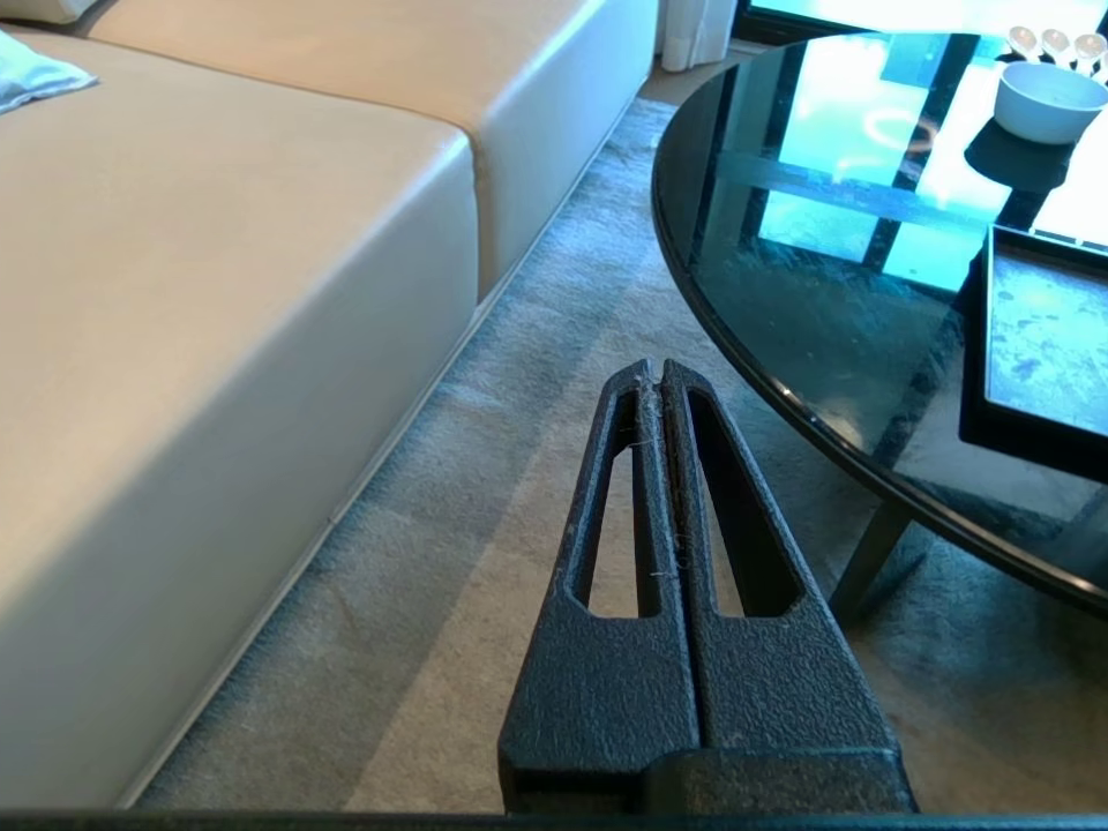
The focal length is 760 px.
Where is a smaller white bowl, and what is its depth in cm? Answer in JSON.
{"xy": [1050, 99], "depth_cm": 85.3}
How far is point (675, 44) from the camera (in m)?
1.877
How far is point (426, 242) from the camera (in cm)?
78.4
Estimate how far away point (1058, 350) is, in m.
0.567
